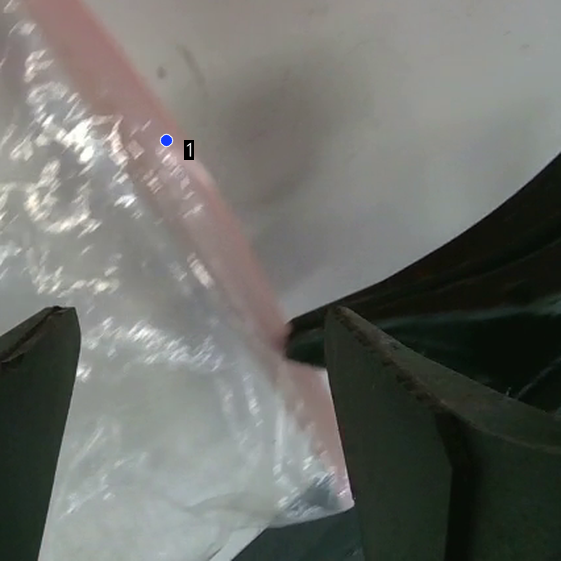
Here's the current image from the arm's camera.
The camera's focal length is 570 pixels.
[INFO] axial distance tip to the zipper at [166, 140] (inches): 4.4
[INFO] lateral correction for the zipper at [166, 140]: left
